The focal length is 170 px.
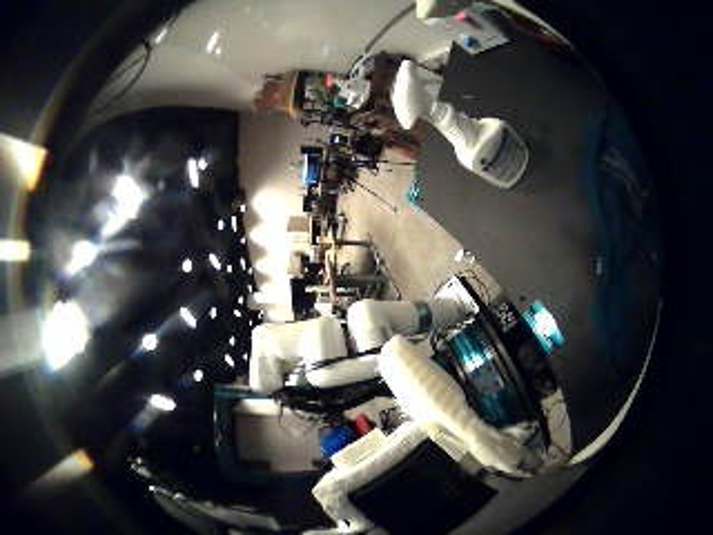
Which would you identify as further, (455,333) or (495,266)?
(455,333)

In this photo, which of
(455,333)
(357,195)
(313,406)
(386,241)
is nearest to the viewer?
(313,406)

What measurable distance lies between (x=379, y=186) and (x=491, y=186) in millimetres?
2540

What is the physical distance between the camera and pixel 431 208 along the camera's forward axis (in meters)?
0.474

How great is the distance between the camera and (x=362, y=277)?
2.101m

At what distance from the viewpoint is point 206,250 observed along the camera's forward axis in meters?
3.317

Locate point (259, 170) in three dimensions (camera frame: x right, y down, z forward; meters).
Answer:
(-2.926, -2.895, 4.342)

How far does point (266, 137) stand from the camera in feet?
12.413

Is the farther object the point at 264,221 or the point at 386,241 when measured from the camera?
the point at 264,221

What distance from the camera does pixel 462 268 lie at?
1175 millimetres

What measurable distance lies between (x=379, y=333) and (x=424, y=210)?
15.78 inches

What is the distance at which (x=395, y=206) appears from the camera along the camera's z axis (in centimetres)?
213.6

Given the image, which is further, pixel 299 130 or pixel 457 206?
pixel 299 130

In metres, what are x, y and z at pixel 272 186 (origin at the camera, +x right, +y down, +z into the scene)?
(-2.574, -2.471, 4.708)

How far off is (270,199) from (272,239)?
1.506 m

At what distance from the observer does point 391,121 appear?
40.04 inches

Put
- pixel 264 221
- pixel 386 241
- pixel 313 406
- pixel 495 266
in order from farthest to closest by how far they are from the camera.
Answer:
pixel 264 221, pixel 386 241, pixel 313 406, pixel 495 266

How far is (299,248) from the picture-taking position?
239.83 inches

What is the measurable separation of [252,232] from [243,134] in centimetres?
334.4

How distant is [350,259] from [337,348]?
3561mm

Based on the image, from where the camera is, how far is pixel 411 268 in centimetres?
181.4

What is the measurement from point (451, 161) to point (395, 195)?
1.883 m

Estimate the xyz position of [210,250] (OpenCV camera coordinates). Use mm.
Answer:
(-3725, -349, 3508)
